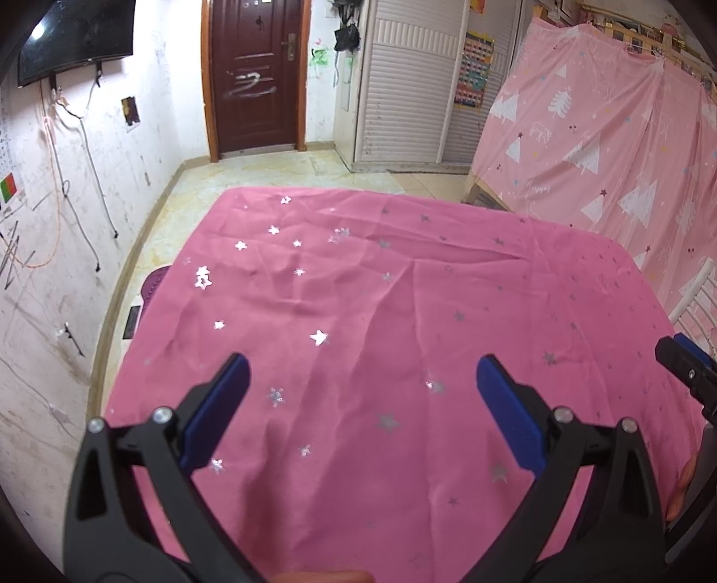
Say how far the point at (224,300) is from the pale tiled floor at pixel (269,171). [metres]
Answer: Approximately 2.146 metres
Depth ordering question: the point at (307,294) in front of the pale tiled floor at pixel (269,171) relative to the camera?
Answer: Yep
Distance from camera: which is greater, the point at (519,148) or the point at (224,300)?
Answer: The point at (519,148)
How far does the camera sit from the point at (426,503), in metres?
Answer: Approximately 0.095 metres
